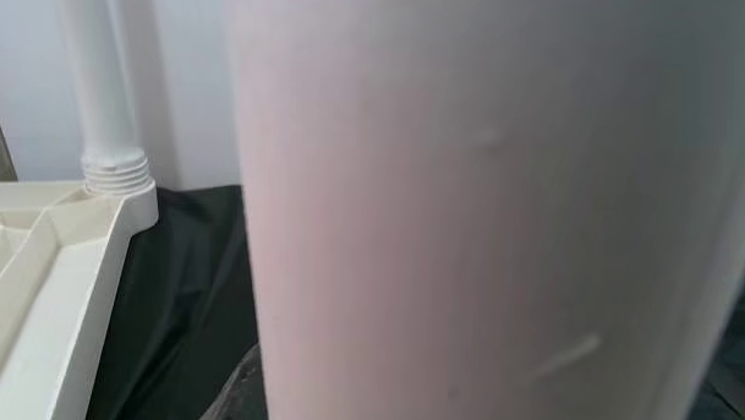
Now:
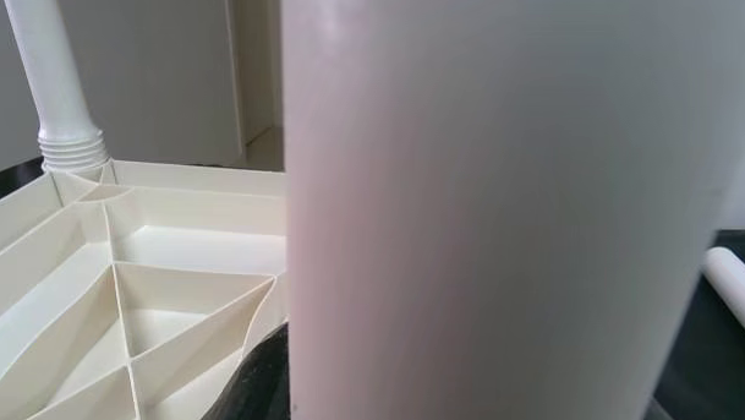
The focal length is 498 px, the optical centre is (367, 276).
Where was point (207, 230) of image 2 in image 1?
out of view
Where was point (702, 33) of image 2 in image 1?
out of view
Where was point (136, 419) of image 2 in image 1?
out of view
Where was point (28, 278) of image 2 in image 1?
out of view
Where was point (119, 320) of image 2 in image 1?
out of view
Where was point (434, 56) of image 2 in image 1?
out of view
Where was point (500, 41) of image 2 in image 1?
out of view
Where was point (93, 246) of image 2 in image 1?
out of view
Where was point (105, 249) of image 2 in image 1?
out of view
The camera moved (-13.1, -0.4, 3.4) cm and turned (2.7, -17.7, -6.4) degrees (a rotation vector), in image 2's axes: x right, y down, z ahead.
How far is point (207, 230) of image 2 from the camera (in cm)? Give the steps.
Same point in image 1: out of view, so can't triangulate
Depth ≈ 40.1 cm
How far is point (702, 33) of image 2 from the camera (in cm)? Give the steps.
Same point in image 1: out of view, so can't triangulate
Depth ≈ 4.2 cm
